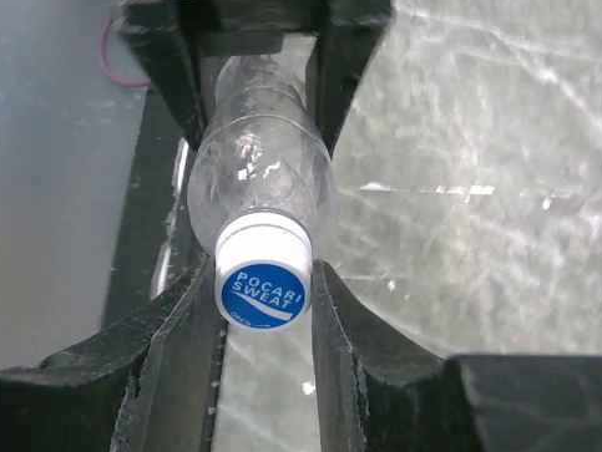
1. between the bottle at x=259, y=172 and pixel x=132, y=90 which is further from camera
pixel x=132, y=90
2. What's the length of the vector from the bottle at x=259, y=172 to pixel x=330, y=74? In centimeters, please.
~5.4 cm
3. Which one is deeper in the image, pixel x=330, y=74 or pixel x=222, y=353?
pixel x=222, y=353
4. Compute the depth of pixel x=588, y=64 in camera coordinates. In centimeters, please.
~43.5 cm
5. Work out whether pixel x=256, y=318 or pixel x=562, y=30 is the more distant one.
pixel x=562, y=30
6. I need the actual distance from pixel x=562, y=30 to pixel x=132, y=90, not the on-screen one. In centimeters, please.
~41.9 cm
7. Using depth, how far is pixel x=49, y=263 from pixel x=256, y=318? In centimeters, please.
~38.6 cm
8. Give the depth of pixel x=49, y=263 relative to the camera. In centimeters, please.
~45.7 cm
